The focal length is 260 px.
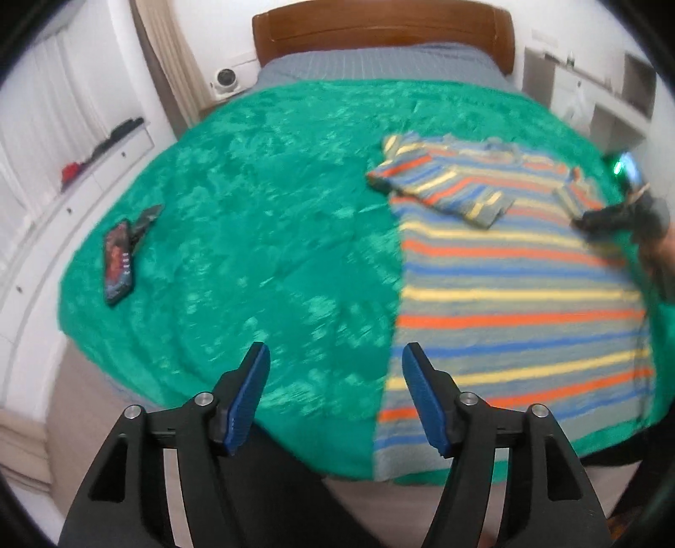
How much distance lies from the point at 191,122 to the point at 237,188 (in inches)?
79.36

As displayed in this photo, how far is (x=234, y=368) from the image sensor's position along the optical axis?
22.2 cm

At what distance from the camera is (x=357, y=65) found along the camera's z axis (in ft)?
3.42

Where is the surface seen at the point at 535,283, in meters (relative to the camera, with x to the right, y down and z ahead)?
(0.207, 0.002, 0.213)

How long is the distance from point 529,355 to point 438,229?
16.4 centimetres

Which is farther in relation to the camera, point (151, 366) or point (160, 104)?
point (160, 104)

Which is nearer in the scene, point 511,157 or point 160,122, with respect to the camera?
point 511,157

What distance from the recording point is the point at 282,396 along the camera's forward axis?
20.4 cm

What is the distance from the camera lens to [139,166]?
1.42 meters

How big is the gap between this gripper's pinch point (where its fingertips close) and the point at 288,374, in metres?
0.10

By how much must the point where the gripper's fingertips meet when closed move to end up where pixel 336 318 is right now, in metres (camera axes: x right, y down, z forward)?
(0.001, -0.002, 0.106)

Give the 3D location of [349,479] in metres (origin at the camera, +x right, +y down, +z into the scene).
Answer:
(0.011, 0.172, 0.179)

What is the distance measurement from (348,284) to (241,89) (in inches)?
86.82

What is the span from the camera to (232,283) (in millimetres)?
280

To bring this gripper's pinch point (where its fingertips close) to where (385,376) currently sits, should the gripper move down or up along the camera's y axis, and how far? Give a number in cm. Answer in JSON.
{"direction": "down", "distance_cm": 4.3}

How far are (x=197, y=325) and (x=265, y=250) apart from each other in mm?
119

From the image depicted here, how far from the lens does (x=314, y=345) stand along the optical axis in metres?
0.23

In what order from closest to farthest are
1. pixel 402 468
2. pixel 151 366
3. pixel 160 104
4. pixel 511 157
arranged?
pixel 402 468 → pixel 151 366 → pixel 511 157 → pixel 160 104

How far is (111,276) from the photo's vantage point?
0.32 metres

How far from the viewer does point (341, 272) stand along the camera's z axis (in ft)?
0.86

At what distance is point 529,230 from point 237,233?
0.38 meters

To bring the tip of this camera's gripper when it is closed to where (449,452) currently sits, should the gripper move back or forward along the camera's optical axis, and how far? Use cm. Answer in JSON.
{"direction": "back", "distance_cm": 7.0}

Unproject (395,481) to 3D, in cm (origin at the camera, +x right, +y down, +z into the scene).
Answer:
(4.9, 16.3, 16.3)

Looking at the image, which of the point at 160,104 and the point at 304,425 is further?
the point at 160,104

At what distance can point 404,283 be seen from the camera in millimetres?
242

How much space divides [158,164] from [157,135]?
153.0 centimetres

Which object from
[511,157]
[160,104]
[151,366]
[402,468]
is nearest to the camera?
[402,468]
